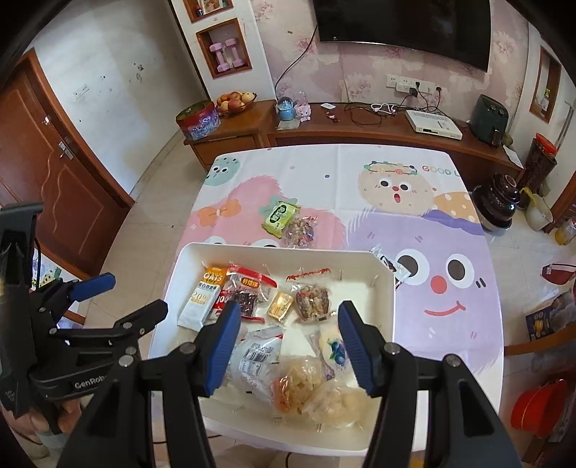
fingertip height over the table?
roughly 0.20 metres
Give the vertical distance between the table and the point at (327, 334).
roughly 0.04 metres
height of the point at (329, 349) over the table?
roughly 0.03 metres
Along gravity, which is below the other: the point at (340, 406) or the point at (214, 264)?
the point at (214, 264)
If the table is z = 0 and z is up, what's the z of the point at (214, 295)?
roughly 0.04 metres
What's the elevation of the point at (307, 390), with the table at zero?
roughly 0.04 metres
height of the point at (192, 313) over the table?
roughly 0.05 metres
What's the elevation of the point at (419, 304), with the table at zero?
roughly 0.00 metres
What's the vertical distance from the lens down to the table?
roughly 0.33 metres
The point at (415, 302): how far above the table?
roughly 0.00 metres
